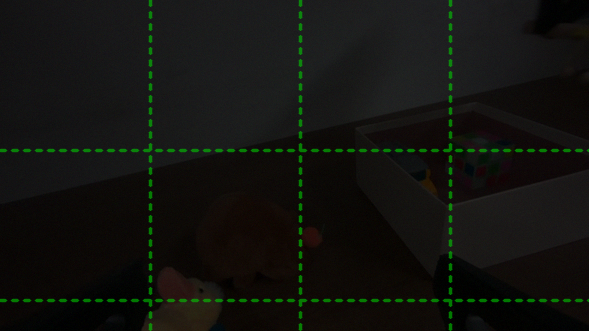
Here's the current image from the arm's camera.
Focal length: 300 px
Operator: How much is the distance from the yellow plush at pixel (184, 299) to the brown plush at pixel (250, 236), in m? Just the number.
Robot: 0.076
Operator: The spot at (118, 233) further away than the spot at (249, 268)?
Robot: Yes.
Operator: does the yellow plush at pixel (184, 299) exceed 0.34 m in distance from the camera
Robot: No.
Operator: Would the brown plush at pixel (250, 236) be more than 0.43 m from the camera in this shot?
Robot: No.
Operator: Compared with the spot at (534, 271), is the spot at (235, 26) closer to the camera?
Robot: No.
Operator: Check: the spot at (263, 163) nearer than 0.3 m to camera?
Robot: No.
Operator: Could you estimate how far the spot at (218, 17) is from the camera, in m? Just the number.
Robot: 0.512
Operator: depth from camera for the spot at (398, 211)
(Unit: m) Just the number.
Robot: 0.329
